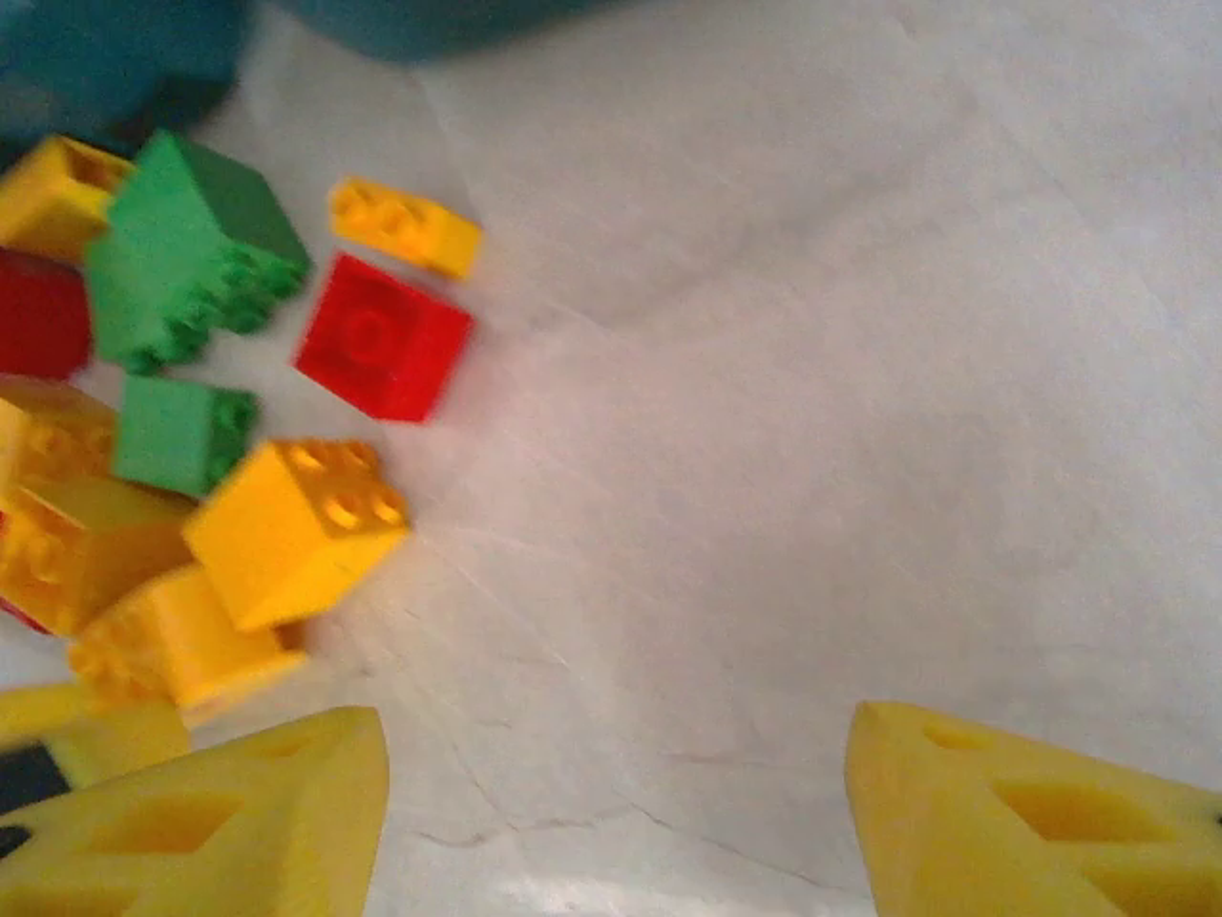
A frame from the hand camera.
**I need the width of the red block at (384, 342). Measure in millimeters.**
35

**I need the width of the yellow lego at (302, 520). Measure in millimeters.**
48

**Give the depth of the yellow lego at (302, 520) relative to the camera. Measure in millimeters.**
176

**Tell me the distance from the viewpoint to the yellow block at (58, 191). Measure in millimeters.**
211

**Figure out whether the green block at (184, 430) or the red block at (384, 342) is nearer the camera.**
red block

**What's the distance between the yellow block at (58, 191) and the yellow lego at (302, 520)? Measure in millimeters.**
129

